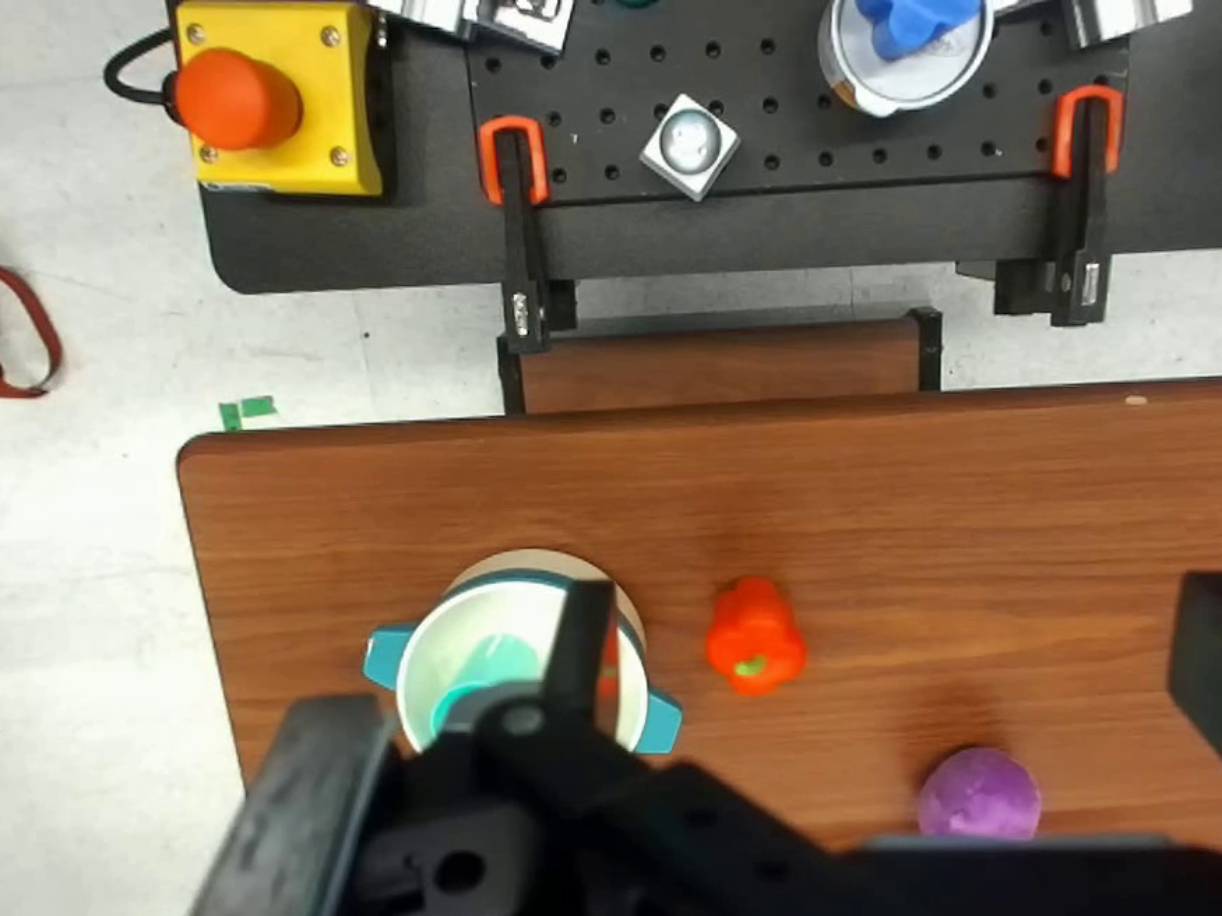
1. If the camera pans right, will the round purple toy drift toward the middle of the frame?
yes
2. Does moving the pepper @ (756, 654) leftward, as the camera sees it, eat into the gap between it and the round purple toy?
no
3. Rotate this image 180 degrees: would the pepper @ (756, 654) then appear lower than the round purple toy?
yes
